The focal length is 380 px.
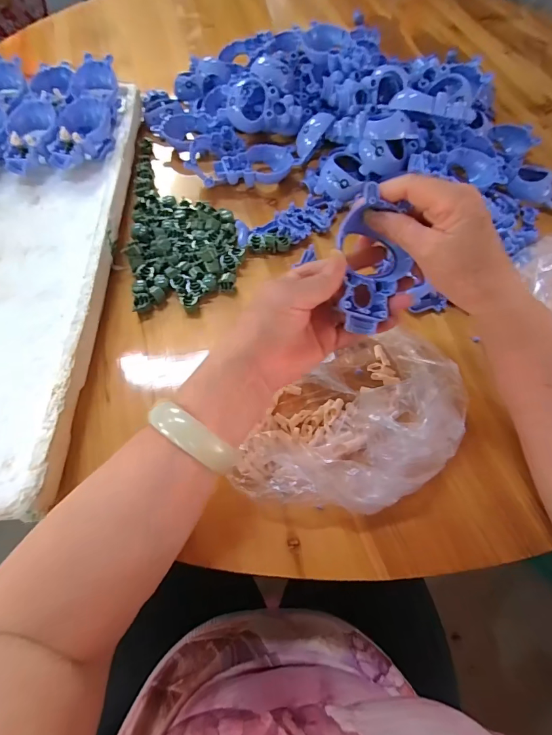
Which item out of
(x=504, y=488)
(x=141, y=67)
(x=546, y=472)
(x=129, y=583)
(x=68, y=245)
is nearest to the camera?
(x=129, y=583)

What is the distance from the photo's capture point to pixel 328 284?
263mm

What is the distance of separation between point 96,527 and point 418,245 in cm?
27.4

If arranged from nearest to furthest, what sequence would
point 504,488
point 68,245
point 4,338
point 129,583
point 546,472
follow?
point 129,583 < point 546,472 < point 504,488 < point 4,338 < point 68,245

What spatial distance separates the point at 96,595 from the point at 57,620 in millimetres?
21

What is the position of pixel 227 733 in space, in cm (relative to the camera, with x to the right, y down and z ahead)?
(-2.7, 20.2, 20.8)

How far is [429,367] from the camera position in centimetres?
33.5

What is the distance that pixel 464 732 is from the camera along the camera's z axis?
212mm

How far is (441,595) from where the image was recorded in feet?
3.037

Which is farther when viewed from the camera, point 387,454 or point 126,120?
point 126,120

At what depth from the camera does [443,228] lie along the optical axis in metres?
0.252

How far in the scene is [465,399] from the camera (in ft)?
1.025

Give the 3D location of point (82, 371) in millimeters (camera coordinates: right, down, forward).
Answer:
(-170, 4, 332)

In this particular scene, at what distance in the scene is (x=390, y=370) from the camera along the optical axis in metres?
0.351

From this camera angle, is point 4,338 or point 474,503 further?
point 4,338

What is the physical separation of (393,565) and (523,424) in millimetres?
144

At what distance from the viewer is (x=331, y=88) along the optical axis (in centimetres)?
48.1

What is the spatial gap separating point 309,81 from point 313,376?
16.63 inches

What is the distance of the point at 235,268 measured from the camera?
1.330ft

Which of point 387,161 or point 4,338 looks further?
point 387,161

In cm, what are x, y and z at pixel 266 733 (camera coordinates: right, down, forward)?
(-0.5, 20.4, 21.0)

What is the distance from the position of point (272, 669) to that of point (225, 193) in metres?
0.500

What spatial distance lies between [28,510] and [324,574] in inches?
8.46
